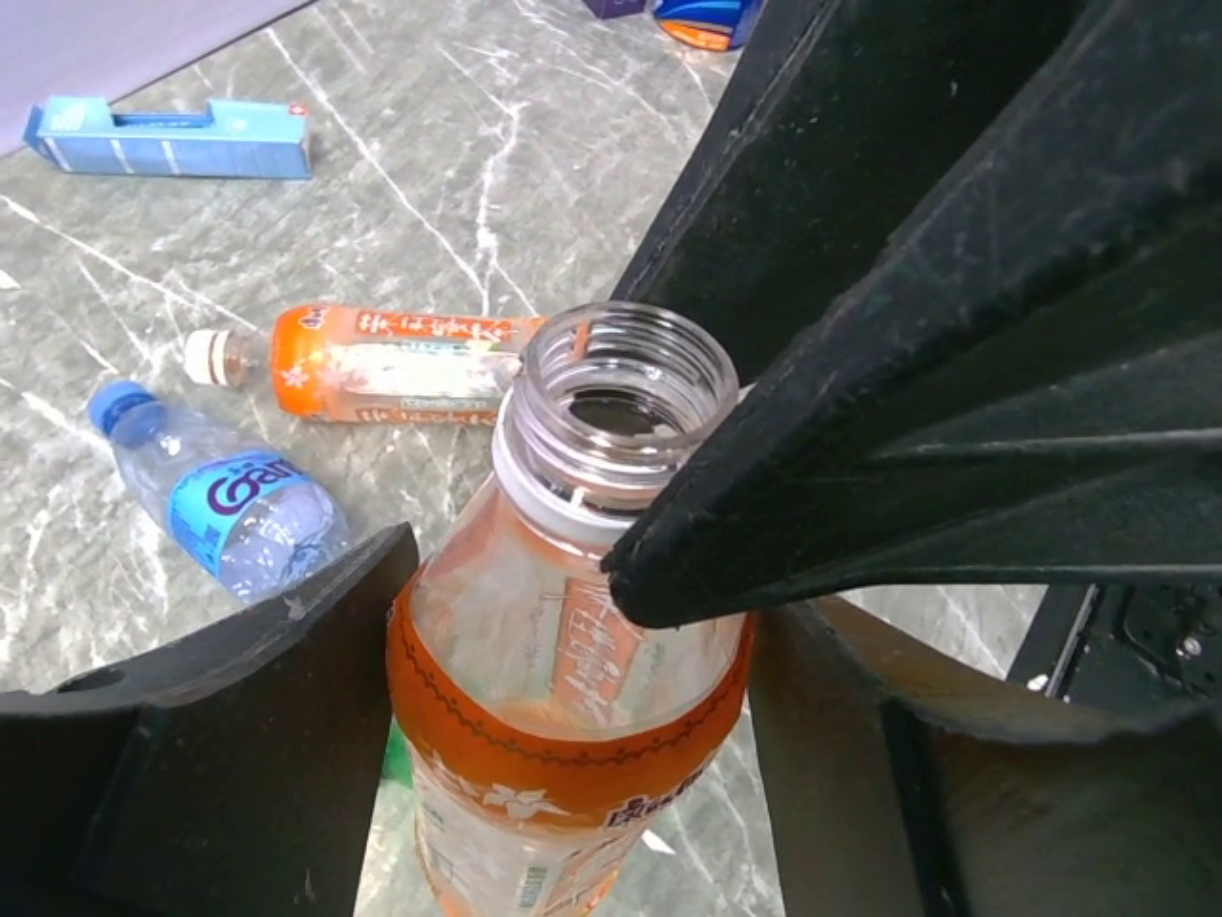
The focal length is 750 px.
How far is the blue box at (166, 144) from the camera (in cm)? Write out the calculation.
Actual size ≈ 4.2 cm
Opposite edges: (166, 177), (168, 112)
Apparent size = √((168 - 166)² + (177 - 112)²) = 65 px
Depth = focal length · actual size / apparent size = 750 · 4.2 / 65 = 48.5 cm
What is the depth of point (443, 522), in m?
0.421
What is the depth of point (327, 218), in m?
0.509
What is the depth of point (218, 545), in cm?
33.3
